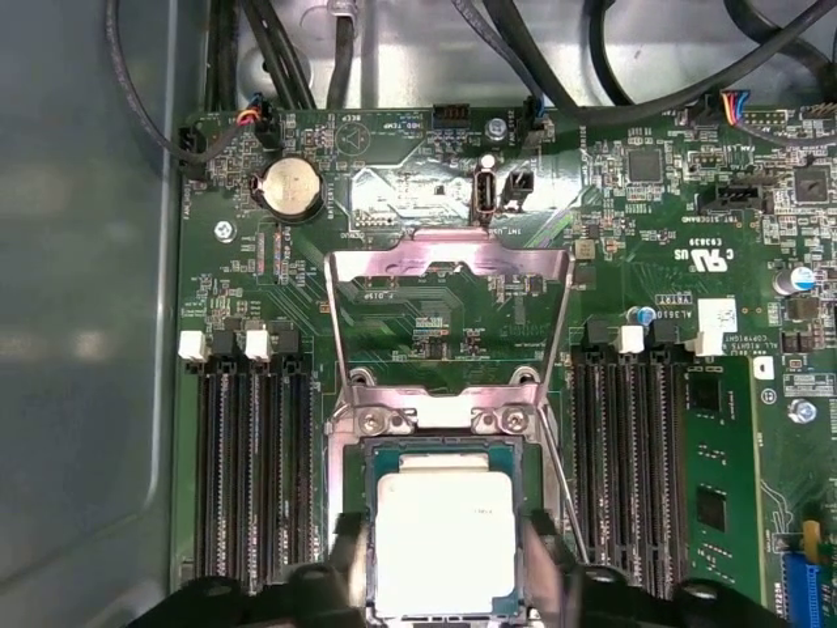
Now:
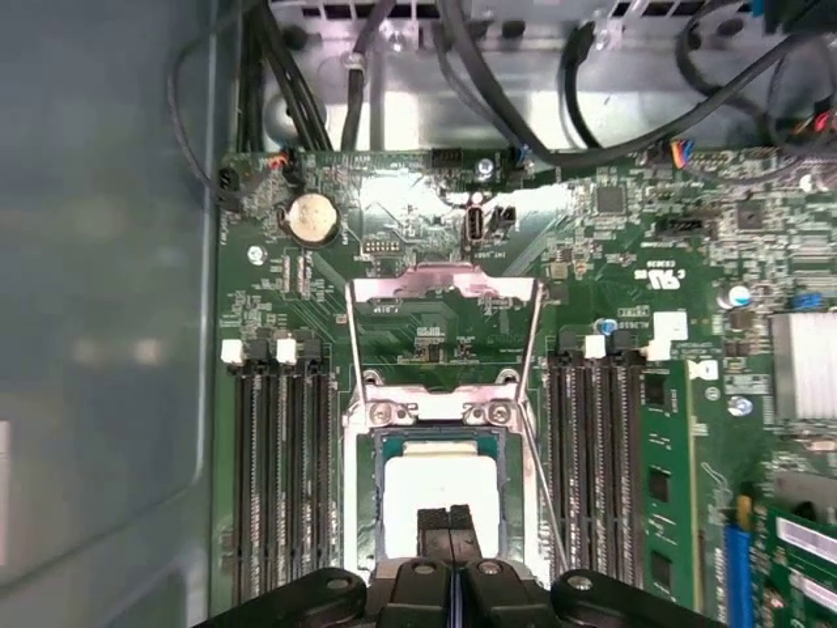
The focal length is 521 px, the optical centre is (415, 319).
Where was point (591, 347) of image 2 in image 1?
[628, 339]
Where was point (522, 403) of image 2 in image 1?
[542, 408]
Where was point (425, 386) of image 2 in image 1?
[426, 387]
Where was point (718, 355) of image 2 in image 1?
[774, 350]
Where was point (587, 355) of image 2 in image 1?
[623, 349]
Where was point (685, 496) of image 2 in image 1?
[752, 523]
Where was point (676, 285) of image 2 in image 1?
[724, 267]
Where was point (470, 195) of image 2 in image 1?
[479, 159]
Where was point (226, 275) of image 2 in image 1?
[190, 255]
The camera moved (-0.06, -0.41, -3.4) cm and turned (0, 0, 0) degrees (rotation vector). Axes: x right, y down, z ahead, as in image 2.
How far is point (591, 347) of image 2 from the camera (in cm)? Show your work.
Same point in image 1: (628, 339)
Lens distortion: small
With the camera's turn undone = (628, 339) rotated by (0, 0, 0) degrees = (628, 339)
Disparity in x = 628 - 591 = 37 px
Pixels from centre = 628 - 415 = 213 px
Depth = (focal length * move right - pixels from centre * move ahead) / disparity = (521 * (-0.06) - 213 * (-3.4)) / 37 = (-31.26 - (-724.2)) / 37 = 692.94 / 37 = 18.7 cm
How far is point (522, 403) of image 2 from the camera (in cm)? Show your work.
Same point in image 1: (542, 408)
Lens distortion: small
With the camera's turn undone = (542, 408) rotated by (0, 0, 0) degrees = (542, 408)
Disparity in x = 542 - 522 = 20 px
Pixels from centre = 542 - 415 = 127 px
Depth = (focal length * move right - pixels from centre * move ahead) / disparity = (521 * (-0.06) - 127 * (-3.4)) / 20 = (-31.26 - (-431.8)) / 20 = 400.54 / 20 = 20.0 cm
